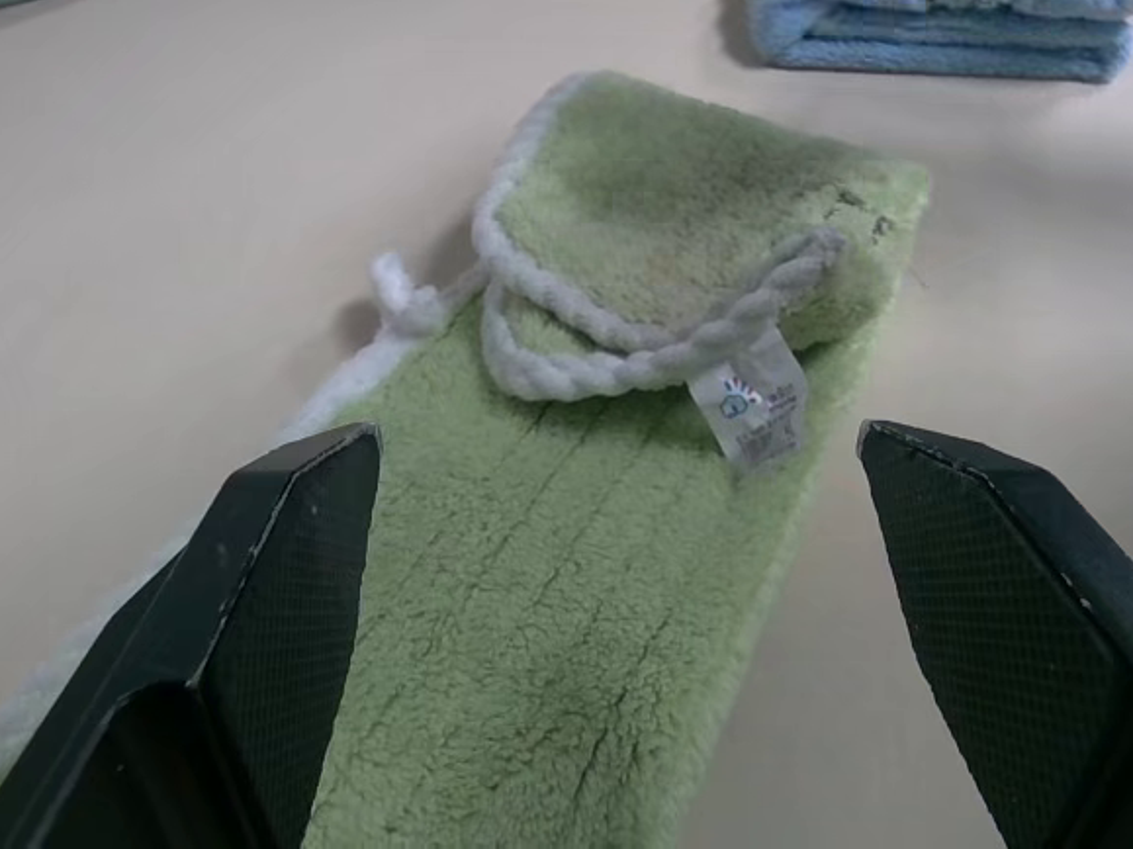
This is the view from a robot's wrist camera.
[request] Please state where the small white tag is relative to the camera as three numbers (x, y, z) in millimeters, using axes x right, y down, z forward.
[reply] (46, 4, 178)
